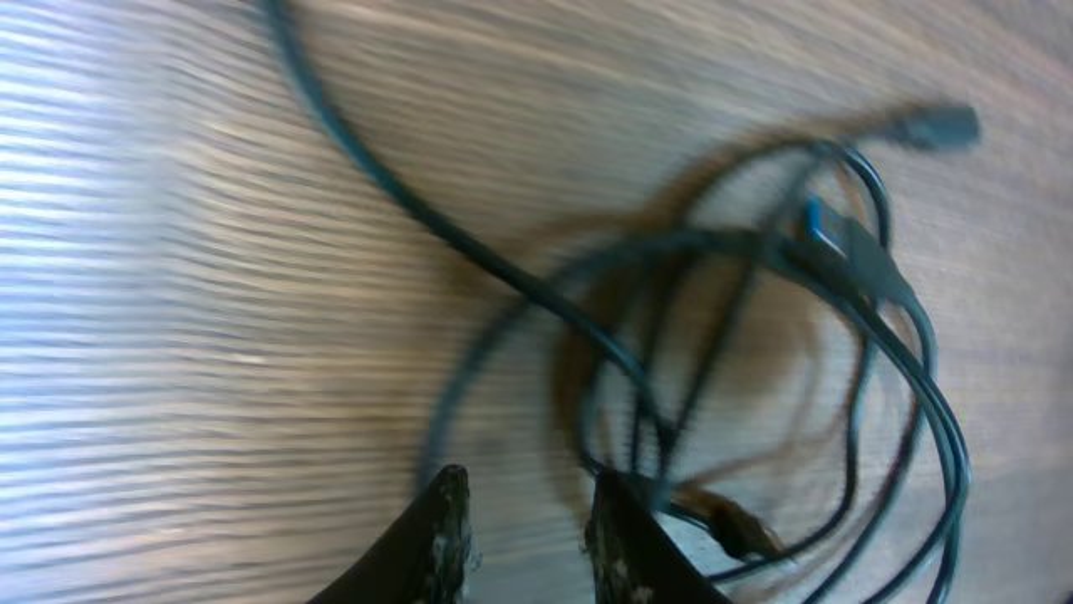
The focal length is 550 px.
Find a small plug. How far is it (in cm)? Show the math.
Pixel: (936, 128)
Endpoints: (933, 108), (933, 150)
Apparent span = 150 − 108 = 42 px
True span ≈ 1.2 cm
Distance = focal length × true span / apparent span = 550 × 1.2 / 42 = 15.7 cm
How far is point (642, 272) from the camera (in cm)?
12.2
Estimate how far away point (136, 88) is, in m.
0.075
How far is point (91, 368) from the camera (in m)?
0.081
